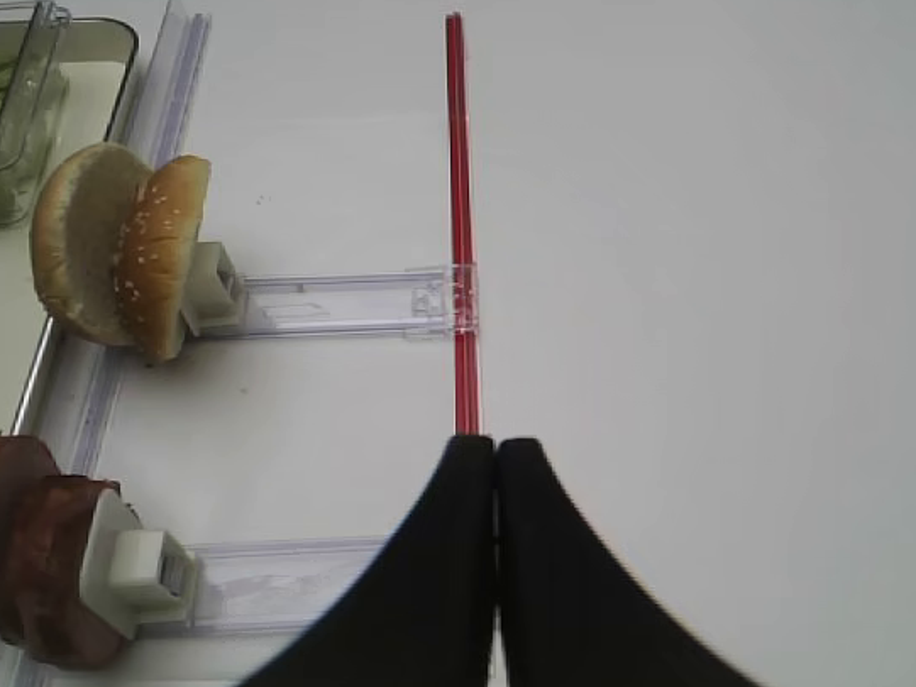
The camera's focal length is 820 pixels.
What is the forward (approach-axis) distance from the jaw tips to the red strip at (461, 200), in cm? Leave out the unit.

33

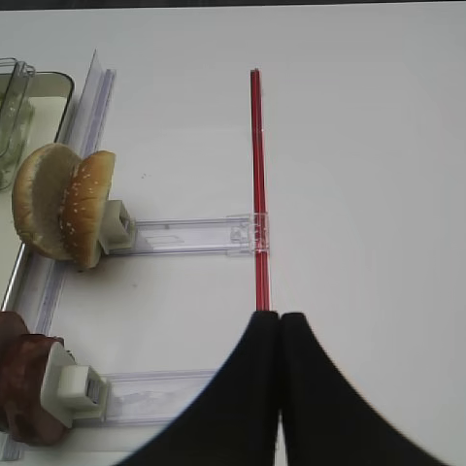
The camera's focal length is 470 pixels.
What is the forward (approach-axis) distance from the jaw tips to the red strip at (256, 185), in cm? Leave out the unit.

32

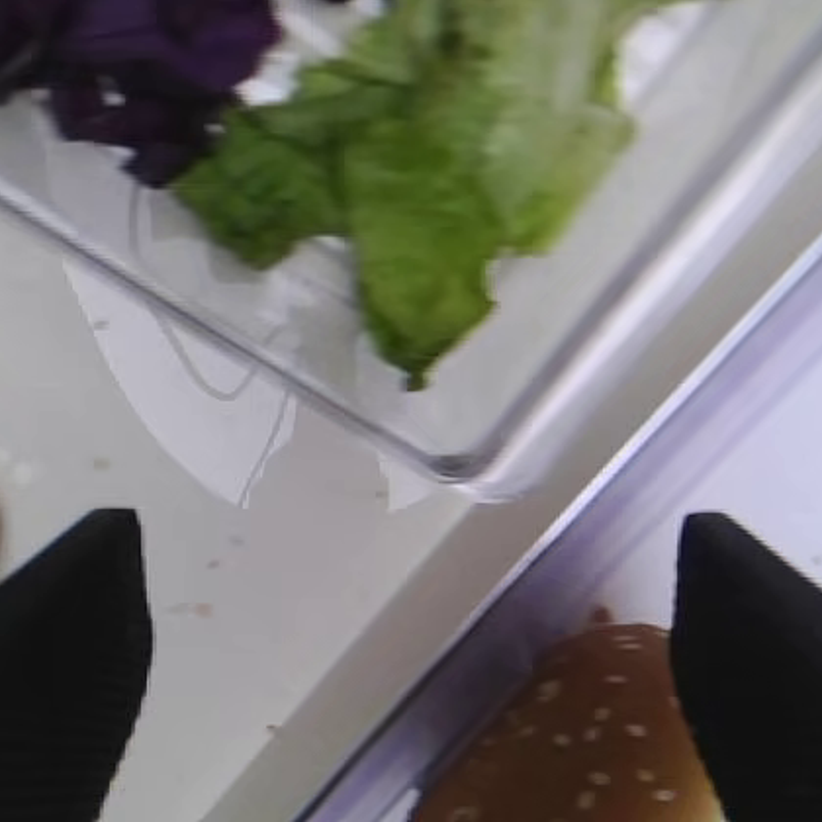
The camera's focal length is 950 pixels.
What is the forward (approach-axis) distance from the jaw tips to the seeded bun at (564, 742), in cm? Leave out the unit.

5

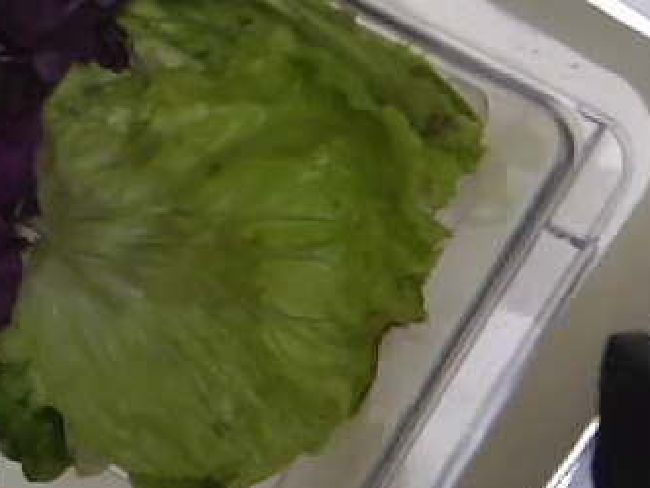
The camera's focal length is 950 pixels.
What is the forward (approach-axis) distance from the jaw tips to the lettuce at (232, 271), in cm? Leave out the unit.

6

